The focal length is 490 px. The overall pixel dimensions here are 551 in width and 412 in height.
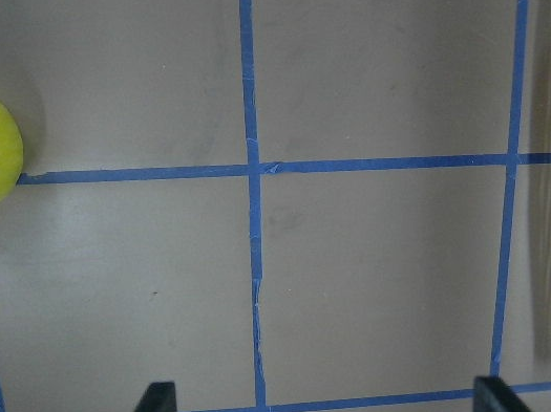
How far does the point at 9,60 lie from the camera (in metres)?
0.398

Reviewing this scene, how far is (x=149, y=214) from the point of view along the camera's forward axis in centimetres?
43.2

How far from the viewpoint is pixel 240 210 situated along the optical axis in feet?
1.433

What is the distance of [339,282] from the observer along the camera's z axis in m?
0.458

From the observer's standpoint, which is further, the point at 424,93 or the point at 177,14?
the point at 424,93

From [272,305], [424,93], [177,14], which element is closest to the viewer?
[177,14]

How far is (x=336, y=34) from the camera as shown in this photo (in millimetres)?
411

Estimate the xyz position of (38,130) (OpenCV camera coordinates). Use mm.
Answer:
(-197, -63, 411)

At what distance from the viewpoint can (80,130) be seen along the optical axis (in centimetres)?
41.3

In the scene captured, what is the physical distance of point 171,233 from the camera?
17.18 inches

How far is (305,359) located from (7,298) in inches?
10.96

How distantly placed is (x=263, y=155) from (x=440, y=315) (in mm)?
233

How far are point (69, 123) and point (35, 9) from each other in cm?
9.0

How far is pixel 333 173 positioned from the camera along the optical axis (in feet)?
1.431

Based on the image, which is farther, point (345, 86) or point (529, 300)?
point (529, 300)

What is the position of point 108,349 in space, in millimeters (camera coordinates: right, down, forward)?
(-155, 134, 455)

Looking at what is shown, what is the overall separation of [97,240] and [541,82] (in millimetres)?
419

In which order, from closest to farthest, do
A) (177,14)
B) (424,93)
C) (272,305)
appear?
(177,14) < (424,93) < (272,305)

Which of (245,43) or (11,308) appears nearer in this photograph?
(245,43)

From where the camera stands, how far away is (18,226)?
426mm

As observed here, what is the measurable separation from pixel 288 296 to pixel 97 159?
0.209 m

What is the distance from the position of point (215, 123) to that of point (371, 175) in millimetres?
145

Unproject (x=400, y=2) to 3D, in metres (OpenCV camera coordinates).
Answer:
(0.105, -0.171, 0.410)
